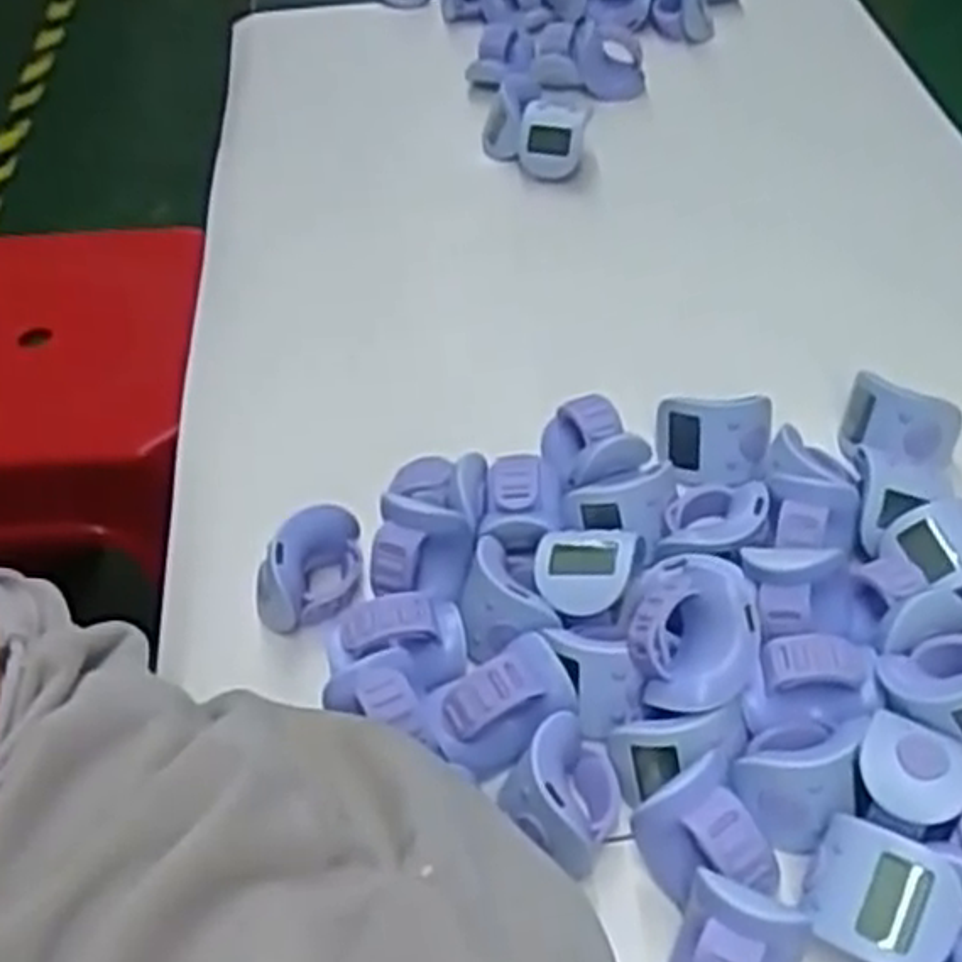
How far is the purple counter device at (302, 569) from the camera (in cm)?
37.6
